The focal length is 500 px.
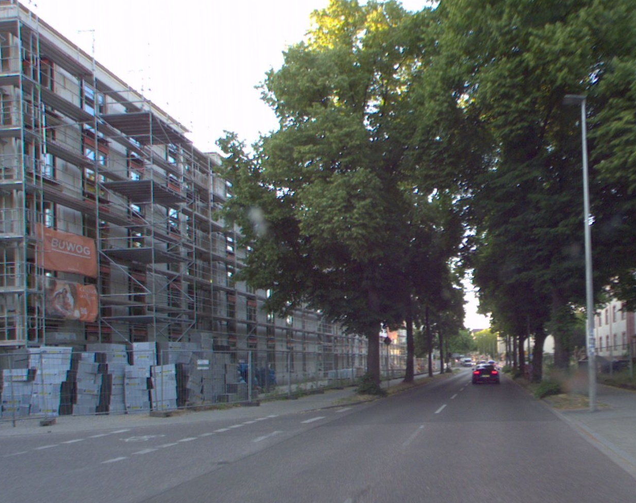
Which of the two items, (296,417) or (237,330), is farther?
(237,330)

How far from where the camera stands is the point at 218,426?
534 inches

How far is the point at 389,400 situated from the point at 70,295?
14008 millimetres

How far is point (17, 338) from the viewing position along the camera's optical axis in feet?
76.6

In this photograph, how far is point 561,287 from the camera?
54.1 ft

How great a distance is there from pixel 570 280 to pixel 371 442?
10.9 m

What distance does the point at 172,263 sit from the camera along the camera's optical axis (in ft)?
92.8

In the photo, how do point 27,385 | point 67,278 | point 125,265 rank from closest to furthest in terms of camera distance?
point 27,385
point 67,278
point 125,265

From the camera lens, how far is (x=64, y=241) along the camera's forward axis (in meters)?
24.7

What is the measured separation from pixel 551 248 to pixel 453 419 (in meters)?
8.24

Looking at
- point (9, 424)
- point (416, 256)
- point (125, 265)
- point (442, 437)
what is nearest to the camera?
point (442, 437)

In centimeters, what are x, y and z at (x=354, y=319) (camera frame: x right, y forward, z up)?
(179, 2377, -308)

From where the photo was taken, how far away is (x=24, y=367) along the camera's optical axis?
20.9m

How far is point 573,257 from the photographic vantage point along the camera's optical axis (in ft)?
53.9

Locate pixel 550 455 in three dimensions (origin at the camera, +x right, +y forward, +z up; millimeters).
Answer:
(3375, 6406, -2894)

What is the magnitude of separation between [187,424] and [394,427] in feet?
20.6

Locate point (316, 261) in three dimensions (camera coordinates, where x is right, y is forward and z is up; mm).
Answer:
(159, 23853, -459)

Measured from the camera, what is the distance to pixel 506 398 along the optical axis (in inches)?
699

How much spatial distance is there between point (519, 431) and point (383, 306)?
15.4 meters

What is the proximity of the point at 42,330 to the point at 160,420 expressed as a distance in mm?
9304

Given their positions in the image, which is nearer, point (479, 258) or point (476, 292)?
point (479, 258)

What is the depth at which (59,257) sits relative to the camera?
24.4m

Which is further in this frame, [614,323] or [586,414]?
[614,323]
